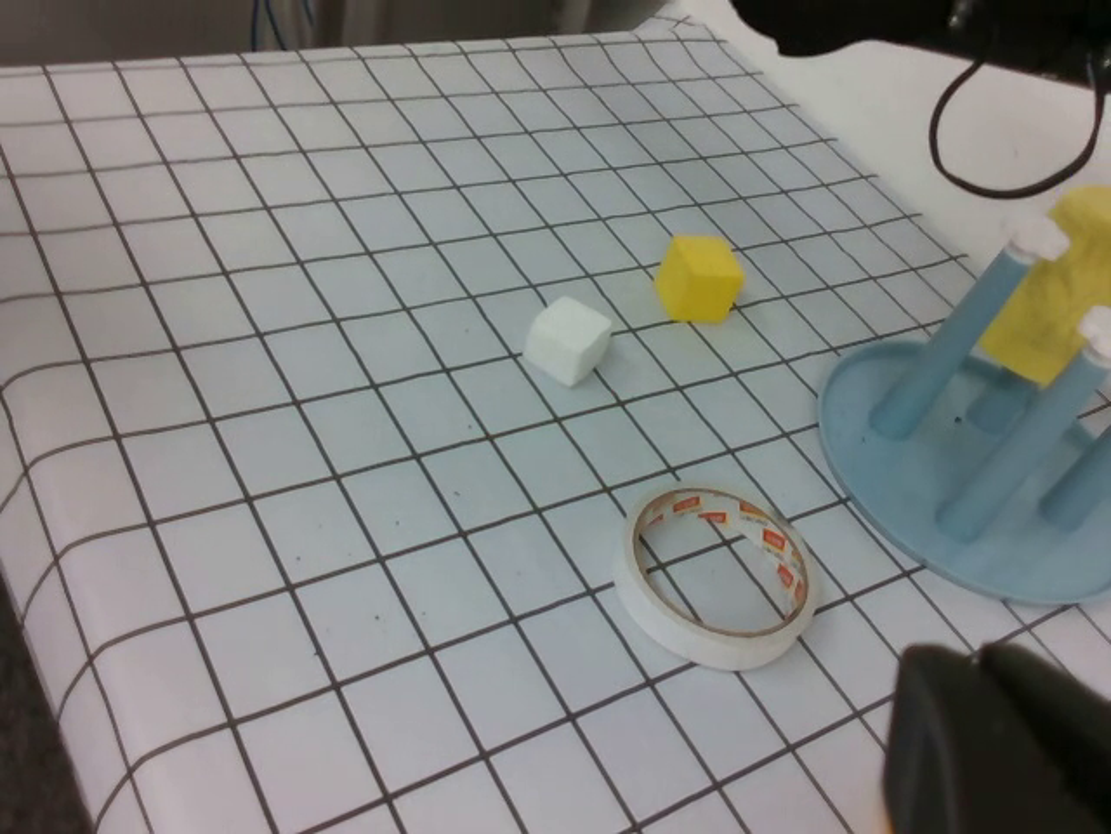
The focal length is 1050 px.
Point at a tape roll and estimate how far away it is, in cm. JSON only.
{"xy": [726, 650], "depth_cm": 43.1}
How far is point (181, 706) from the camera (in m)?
0.375
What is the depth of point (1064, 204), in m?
0.477
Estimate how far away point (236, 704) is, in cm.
38.0
